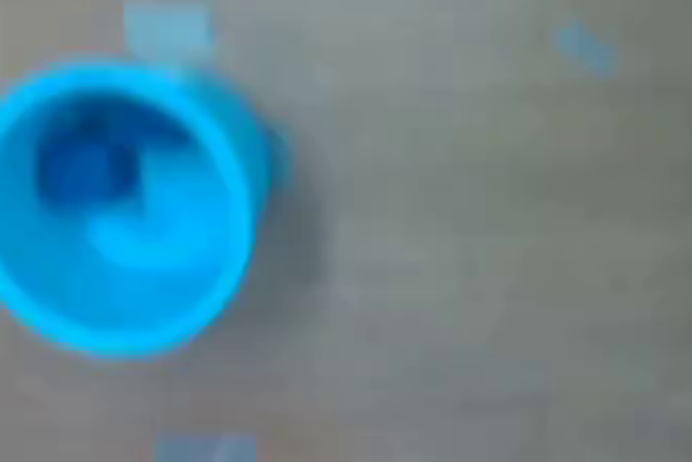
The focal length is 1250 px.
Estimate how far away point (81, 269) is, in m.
0.482
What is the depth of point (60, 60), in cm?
49.0
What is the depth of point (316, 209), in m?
0.501
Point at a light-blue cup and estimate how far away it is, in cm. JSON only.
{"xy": [120, 271], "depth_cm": 49.5}
